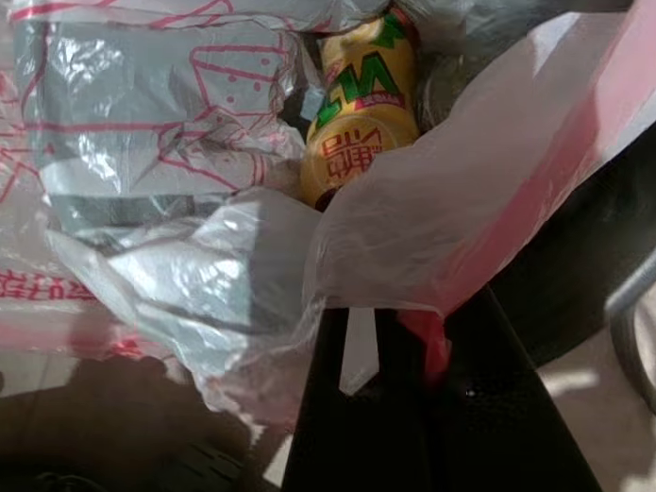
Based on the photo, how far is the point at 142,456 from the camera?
598 mm

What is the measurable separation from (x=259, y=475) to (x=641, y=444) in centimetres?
33.9

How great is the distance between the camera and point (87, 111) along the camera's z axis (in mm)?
235

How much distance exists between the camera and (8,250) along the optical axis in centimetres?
51.3

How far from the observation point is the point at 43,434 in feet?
2.024

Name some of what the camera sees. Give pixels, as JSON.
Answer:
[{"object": "bin", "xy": [647, 171]}, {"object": "full trash bag", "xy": [156, 116]}, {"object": "yellow bottle", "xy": [359, 116]}]

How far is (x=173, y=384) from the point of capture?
57.4 cm

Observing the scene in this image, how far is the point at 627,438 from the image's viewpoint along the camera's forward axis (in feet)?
1.641

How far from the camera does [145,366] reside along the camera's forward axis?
1.890 ft

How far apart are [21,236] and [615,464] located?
0.532 meters

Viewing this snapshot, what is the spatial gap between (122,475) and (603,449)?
1.471 ft

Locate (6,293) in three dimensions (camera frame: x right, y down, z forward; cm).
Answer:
(-27.4, 4.0, 52.5)

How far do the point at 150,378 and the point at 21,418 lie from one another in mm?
153

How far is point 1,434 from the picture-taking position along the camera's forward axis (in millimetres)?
627

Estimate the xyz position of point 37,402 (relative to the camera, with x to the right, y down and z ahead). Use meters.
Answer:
(-0.286, 0.154, 0.609)
